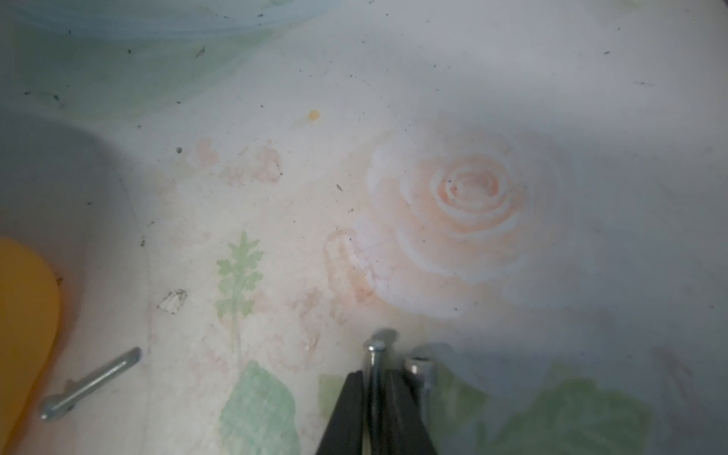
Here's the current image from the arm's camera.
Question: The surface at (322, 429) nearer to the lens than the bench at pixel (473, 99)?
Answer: Yes

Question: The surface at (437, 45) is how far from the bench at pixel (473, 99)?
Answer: Looks like 3.9 centimetres.

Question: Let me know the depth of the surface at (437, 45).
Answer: About 14.4 centimetres.

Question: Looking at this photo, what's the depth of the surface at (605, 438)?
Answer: About 9.1 centimetres.

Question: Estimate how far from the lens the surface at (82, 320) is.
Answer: Around 11.6 centimetres.

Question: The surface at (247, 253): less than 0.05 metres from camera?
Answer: No

